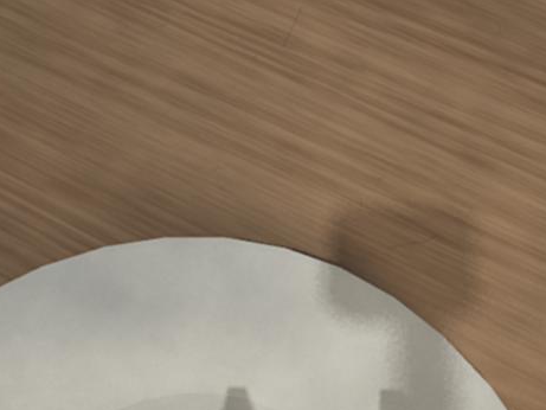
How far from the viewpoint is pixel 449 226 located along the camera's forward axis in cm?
19.5

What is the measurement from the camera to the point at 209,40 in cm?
22.9

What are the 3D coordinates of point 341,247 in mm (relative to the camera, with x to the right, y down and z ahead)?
(29, 18, 190)

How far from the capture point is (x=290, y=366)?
16.2 cm

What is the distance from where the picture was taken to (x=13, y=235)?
0.186m

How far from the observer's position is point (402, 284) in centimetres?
18.4

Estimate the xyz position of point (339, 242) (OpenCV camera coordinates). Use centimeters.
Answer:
(2.8, 1.6, 19.0)

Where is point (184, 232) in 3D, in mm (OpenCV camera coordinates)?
(-36, 12, 189)

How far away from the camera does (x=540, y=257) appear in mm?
192

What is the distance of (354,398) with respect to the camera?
15.8cm

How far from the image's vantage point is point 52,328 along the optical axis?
0.157 meters

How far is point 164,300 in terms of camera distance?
0.163m
